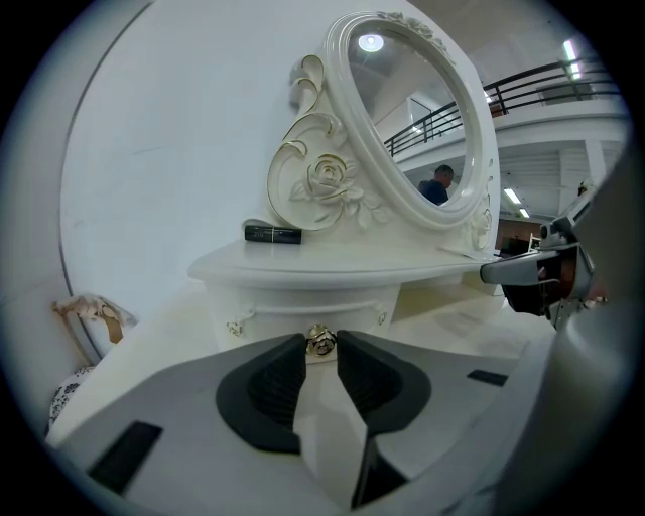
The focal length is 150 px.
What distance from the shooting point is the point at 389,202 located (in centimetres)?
24.1

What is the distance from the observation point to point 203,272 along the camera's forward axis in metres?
0.085

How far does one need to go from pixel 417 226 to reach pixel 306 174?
0.752 ft

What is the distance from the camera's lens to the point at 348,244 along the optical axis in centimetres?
24.3

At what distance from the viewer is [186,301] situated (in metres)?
0.184

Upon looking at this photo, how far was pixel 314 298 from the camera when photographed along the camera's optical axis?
0.111 meters

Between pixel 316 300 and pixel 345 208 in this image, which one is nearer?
pixel 316 300

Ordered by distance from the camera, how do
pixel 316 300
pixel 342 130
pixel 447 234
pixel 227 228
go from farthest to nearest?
pixel 447 234, pixel 227 228, pixel 342 130, pixel 316 300

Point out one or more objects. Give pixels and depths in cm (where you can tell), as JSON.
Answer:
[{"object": "oval carved-frame mirror", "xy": [413, 122]}, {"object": "small gold metal knob", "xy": [320, 342]}, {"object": "little cream-white curved drawer", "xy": [293, 307], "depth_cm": 10.9}]

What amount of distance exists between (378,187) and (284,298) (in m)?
0.224

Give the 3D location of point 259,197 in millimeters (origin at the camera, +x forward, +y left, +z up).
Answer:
(218, 95, 91)

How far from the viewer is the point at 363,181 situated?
0.735 ft

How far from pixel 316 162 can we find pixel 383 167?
10.8cm

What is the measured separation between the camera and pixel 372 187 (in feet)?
0.755

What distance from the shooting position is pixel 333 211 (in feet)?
0.720

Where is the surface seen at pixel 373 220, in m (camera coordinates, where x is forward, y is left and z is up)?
(0.244, -0.088, 0.059)

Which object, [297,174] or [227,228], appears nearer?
[297,174]

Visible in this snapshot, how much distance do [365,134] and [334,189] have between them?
0.107m
